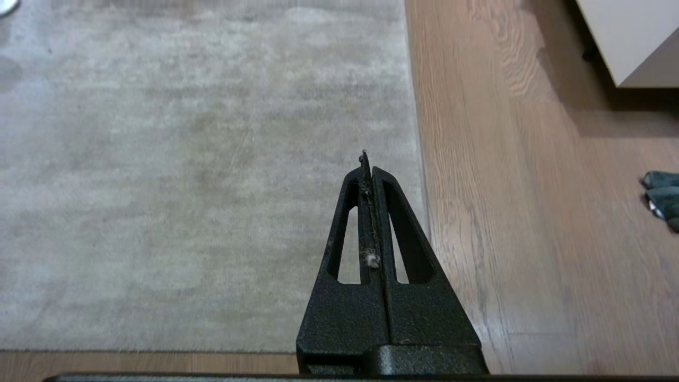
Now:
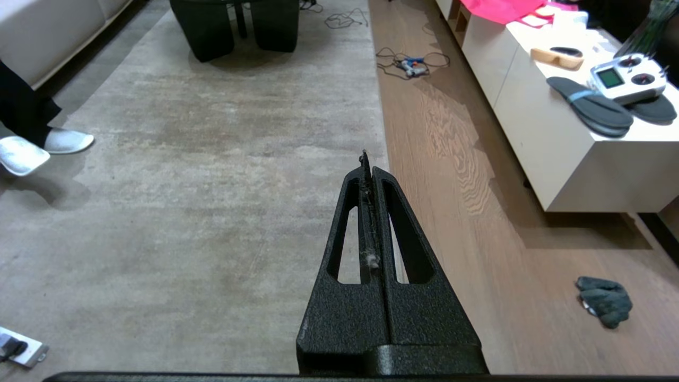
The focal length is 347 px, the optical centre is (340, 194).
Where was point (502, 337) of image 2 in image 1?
[544, 244]
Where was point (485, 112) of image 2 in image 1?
out of view
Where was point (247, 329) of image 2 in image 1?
[230, 235]
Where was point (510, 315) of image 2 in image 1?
[555, 217]
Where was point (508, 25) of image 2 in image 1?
out of view
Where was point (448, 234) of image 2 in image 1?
[482, 119]
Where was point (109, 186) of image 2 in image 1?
[46, 62]
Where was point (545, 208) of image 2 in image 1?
[618, 82]
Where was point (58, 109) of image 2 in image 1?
out of view
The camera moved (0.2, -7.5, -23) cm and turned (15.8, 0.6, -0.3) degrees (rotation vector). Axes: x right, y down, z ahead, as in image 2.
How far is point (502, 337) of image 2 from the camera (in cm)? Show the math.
In image 1: (544, 244)
Lens distortion: small
With the camera's turn undone = (544, 244) rotated by (-15.8, -0.6, 0.3) degrees = (555, 349)
Disparity in x = 555 - 502 = 53 px
Pixels from centre = 555 - 340 = 215 px
Depth = (focal length × move right - pixels from centre × move ahead) / disparity = (347 × 0.2 - 215 × (-23)) / 53 = (69.4 - (-4945)) / 53 = 5014.4 / 53 = 94.6 cm
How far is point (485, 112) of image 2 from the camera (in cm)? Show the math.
In image 1: out of view, so can't triangulate
Estimated depth ≈ 166.7 cm
